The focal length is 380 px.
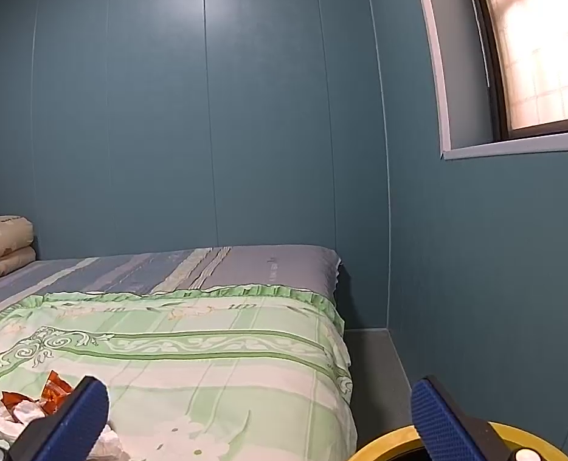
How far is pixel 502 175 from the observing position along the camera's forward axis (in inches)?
24.60

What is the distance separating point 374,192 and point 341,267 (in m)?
0.41

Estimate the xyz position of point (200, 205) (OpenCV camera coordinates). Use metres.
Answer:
(-0.428, -0.133, 1.896)

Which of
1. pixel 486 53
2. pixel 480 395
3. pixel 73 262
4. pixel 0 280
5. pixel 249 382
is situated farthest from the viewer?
pixel 73 262

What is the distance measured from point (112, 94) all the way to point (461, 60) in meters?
1.75

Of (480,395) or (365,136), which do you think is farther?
(365,136)

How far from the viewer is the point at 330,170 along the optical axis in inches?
71.41

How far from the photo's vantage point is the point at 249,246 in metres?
1.89

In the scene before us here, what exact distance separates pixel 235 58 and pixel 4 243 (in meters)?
1.60

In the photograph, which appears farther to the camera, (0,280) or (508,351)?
(0,280)

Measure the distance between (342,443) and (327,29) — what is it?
6.031 ft

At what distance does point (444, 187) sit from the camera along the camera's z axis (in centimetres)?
98.9

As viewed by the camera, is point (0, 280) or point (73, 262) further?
point (73, 262)

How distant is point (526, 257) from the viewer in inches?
21.39

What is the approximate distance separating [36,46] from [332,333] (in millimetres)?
2496

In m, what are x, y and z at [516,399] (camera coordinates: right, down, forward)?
(0.426, 0.289, 0.528)

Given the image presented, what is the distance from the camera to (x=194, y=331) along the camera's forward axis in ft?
2.36

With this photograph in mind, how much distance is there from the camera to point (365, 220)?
1832mm

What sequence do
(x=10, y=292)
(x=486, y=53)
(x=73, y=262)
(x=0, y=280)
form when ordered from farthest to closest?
1. (x=73, y=262)
2. (x=0, y=280)
3. (x=10, y=292)
4. (x=486, y=53)

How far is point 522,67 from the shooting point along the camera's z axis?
0.74 metres

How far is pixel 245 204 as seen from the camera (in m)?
1.87

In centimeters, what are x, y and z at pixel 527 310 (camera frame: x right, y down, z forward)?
(41.9, 12.2, 53.1)

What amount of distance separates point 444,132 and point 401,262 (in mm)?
768
